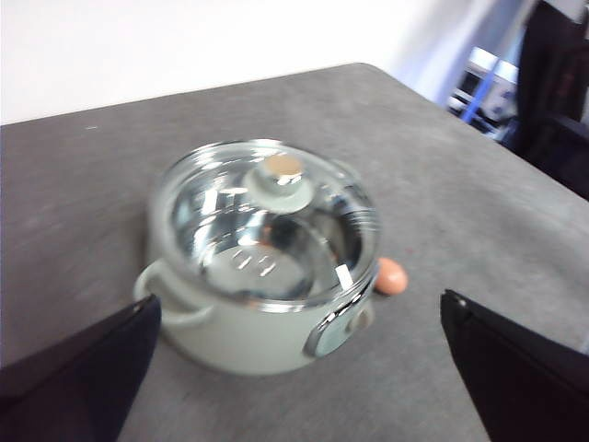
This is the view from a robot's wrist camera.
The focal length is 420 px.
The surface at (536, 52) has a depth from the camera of 136 cm.
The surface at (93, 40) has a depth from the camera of 66 cm.
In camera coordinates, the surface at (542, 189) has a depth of 84 cm.
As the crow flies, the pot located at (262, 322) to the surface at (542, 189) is 72 cm.
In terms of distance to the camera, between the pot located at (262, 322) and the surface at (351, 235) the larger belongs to the surface at (351, 235).
